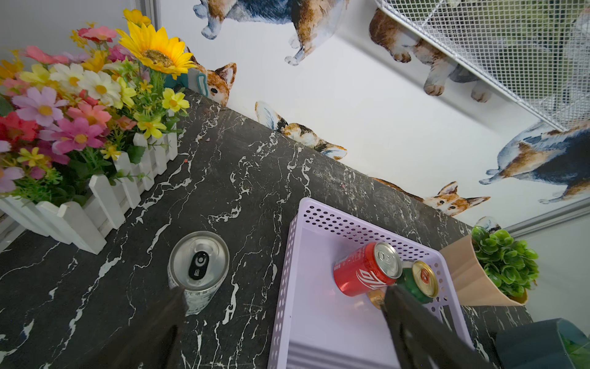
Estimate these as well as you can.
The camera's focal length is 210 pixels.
[request] Which half, top or bottom, does the white flower box located at (76, 224) occupy after the frame is given a three-quarter turn anticlockwise?
[reply] Top
[request] Which side edge of the image, left or right, would the white flower box located at (76, 224) reach first if pushed sideways along the shortest route out?
[reply] Left
